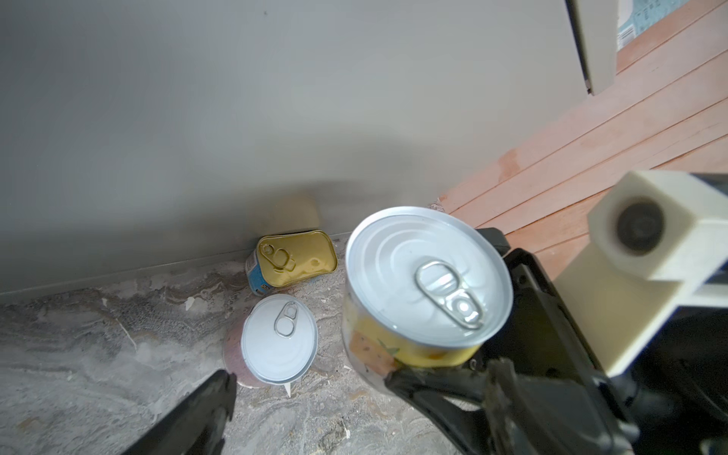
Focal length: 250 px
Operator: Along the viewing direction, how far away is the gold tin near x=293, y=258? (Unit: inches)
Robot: 11.6 in
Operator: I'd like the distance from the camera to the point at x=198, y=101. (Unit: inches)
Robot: 4.3 in
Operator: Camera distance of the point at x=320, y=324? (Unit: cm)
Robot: 33.6 cm
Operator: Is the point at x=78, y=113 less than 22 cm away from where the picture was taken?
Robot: yes
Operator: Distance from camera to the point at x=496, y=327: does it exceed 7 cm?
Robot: yes
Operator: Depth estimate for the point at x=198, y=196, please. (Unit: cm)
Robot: 17.0 cm
